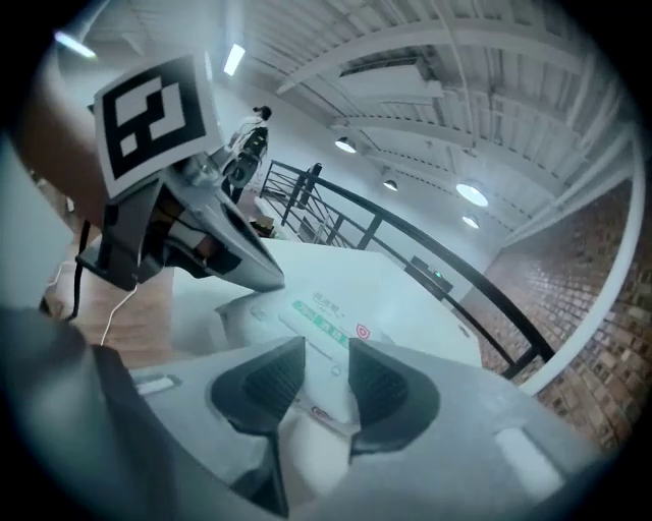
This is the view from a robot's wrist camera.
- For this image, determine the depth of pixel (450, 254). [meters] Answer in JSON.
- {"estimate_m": 0.793}
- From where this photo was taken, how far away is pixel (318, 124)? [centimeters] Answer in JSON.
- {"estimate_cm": 367.1}
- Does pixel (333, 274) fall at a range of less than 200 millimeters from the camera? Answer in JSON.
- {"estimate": false}
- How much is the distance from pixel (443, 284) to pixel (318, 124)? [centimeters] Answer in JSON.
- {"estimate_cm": 696.4}
